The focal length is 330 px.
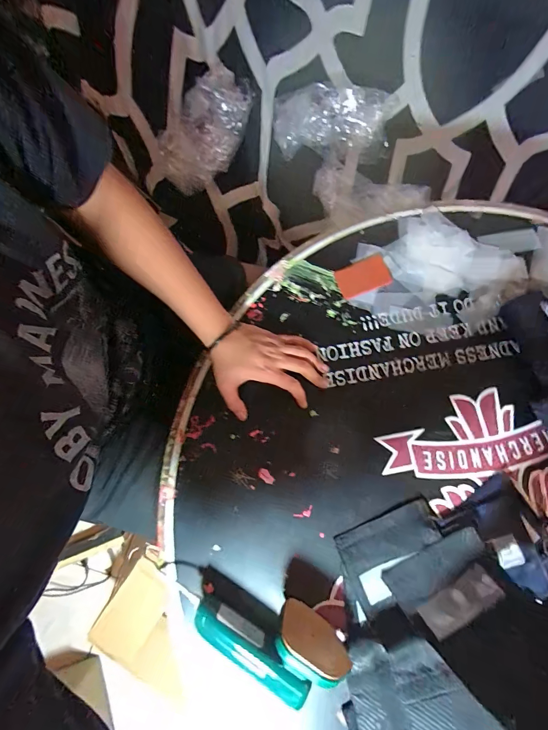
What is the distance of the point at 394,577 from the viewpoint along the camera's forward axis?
44.1 cm

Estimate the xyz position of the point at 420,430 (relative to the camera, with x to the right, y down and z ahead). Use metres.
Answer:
(0.220, 0.099, 0.497)

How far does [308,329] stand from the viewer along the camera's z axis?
530 millimetres

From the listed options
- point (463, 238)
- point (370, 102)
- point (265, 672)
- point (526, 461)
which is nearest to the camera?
point (265, 672)

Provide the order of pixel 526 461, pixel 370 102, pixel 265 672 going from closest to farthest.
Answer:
pixel 265 672
pixel 526 461
pixel 370 102

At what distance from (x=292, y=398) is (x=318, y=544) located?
206mm

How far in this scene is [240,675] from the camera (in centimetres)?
65.1

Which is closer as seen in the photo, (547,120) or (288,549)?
(288,549)

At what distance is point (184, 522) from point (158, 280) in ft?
1.102

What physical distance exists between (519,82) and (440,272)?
695 millimetres

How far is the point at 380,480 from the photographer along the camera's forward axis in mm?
479

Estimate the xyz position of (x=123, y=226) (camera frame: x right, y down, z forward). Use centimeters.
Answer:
(-17.8, -16.3, 39.0)

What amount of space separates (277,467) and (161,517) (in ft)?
0.577

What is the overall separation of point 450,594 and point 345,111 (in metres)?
1.037

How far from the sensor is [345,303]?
54.1 centimetres

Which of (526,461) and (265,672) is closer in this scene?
(265,672)

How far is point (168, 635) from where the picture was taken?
0.690 m

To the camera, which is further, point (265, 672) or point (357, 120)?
point (357, 120)

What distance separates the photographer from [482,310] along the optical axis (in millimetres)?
537

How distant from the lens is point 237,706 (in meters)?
0.619

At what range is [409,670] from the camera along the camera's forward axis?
0.395 metres

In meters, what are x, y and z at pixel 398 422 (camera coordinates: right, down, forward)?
(0.189, 0.086, 0.499)

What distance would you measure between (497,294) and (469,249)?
90mm
